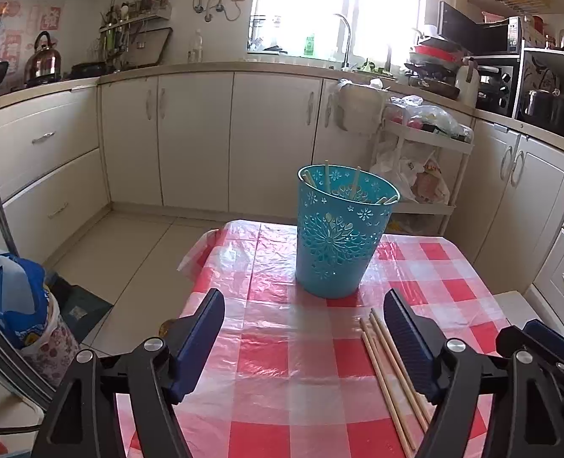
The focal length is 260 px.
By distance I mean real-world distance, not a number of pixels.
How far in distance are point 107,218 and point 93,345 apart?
0.842 meters

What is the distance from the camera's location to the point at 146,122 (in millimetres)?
1048

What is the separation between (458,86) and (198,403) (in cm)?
154.8

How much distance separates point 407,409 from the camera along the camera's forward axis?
206 mm

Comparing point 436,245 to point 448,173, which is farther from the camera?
point 448,173

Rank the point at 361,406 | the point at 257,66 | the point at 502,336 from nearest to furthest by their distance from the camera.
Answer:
the point at 502,336, the point at 361,406, the point at 257,66

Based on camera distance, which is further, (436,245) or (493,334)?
(436,245)

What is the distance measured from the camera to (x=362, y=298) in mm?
363

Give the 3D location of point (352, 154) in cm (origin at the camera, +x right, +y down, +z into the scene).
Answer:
(30.3, -32.5, 107.5)

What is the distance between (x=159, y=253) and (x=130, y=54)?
4.152 ft

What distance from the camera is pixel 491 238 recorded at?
0.811 meters

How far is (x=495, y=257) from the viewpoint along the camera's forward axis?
778mm

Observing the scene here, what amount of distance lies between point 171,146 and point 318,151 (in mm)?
683

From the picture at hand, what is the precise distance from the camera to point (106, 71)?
1.071m

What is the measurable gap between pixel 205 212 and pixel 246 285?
994 mm

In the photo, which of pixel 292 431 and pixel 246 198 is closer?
pixel 292 431

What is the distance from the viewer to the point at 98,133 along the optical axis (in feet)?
3.465

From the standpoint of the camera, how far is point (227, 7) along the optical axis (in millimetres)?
1148

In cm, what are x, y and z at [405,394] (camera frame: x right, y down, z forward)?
(13.3, 18.6, 22.4)

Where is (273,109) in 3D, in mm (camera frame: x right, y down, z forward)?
(-42, -495, 1011)

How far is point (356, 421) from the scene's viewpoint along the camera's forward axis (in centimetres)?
20.1

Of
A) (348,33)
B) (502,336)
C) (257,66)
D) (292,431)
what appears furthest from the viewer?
(348,33)

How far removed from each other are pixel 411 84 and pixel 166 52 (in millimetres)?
1457
